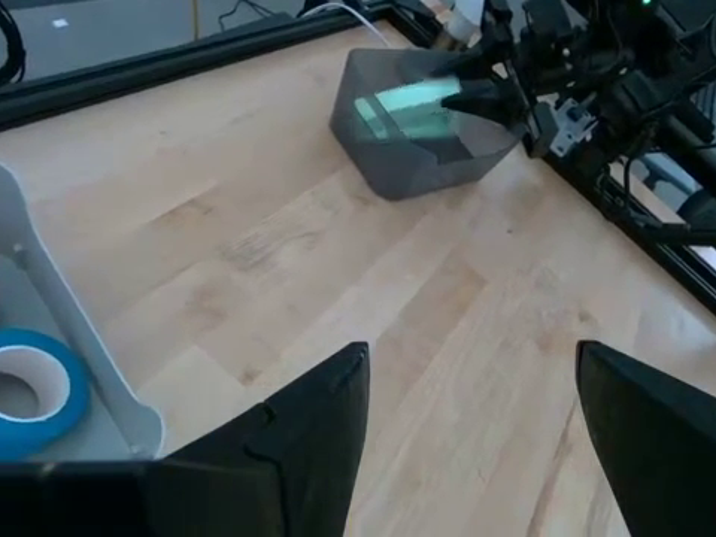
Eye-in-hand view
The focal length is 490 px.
blue roll pixel: (x=14, y=391)
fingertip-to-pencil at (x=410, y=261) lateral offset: not visible
